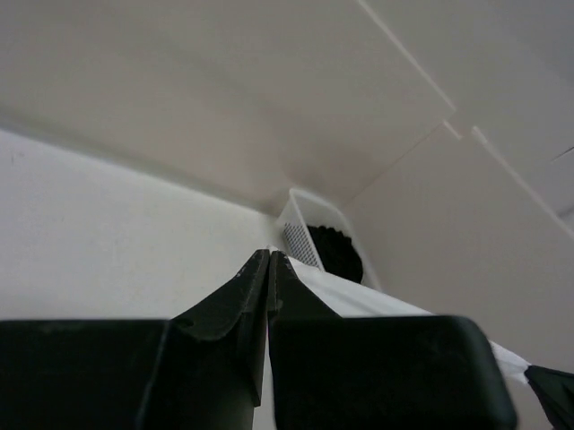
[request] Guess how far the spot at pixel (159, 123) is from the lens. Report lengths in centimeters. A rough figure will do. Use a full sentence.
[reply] The estimated depth of the spot at pixel (159, 123) from the camera is 72 cm.
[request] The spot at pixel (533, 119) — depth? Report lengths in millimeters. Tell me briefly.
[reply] The depth of the spot at pixel (533, 119) is 965 mm.
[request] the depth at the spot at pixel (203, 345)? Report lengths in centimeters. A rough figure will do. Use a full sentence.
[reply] Seen from the camera, the spot at pixel (203, 345) lies at a depth of 4 cm.
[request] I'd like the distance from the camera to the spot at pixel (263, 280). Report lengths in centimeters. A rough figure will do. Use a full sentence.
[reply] The distance between the lens and the spot at pixel (263, 280) is 11 cm.
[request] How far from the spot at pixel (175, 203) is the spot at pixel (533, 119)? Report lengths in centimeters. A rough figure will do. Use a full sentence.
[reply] Taking depth into account, the spot at pixel (533, 119) and the spot at pixel (175, 203) are 99 cm apart.
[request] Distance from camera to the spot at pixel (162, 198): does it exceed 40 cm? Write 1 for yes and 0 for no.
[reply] 1
